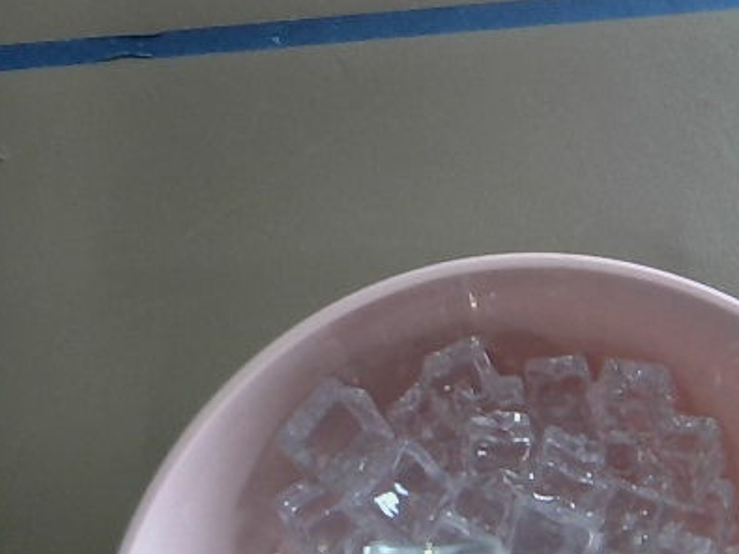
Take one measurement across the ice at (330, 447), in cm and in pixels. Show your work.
True size ≈ 2.8 cm
Edge pixels: (307, 474), (371, 399)
Apparent size = √((371 - 307)² + (474 - 399)²) = 99 px
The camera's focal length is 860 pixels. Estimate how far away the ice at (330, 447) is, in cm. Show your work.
Distance = focal length × true size / apparent size = 860 × 2.8 / 99 = 24.3 cm
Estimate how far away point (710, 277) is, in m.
0.297
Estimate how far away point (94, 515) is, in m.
0.293
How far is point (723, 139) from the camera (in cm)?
30.5
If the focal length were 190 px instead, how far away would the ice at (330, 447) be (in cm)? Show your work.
Distance = focal length × true size / apparent size = 190 × 2.8 / 99 = 5.4 cm
